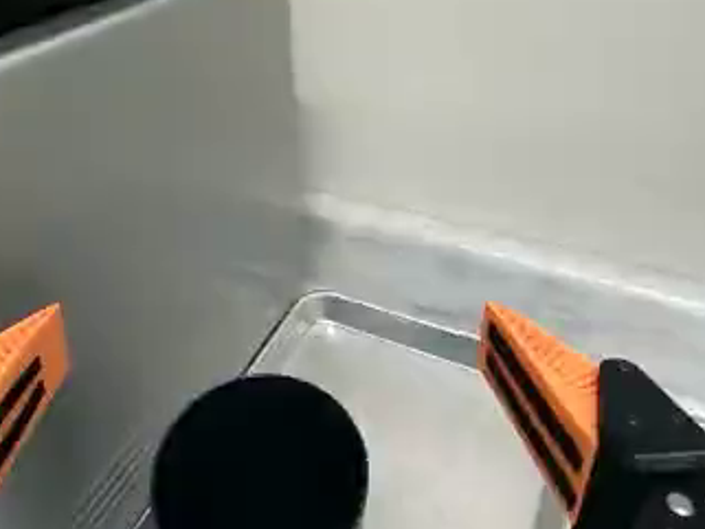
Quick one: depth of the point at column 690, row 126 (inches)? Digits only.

14.4

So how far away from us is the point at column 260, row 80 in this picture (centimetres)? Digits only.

32.2

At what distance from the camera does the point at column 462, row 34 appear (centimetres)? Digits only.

37.4

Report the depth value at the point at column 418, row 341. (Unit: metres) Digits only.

0.488

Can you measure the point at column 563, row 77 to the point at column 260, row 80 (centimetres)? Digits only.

20.7

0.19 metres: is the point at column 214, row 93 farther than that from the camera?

yes

